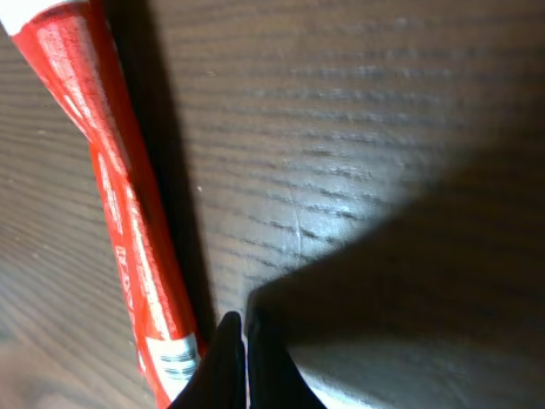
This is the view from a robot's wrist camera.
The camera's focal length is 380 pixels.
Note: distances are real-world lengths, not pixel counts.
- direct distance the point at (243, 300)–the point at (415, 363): 41mm.
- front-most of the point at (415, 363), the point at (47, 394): The point at (415, 363).
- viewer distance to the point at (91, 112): 85mm.
